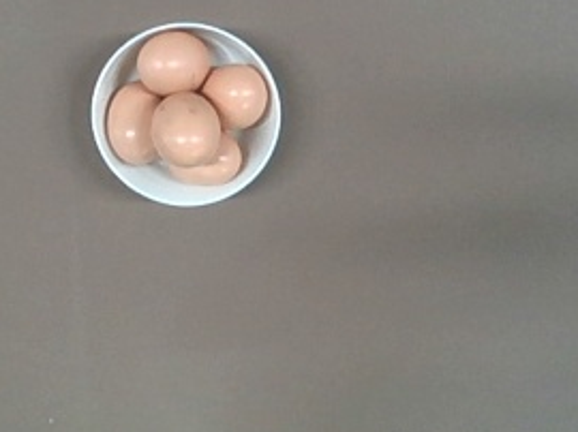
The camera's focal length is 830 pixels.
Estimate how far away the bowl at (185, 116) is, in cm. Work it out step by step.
Real size ≈ 12.1 cm
Edge pixels: (90, 114), (279, 114)
Apparent size = 279 − 90 = 189 px
Depth = focal length × real size ÷ apparent size = 830 × 12.1 ÷ 189 = 53.1 cm
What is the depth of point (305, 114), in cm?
57.4
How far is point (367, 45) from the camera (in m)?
0.560
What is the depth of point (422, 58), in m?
0.563
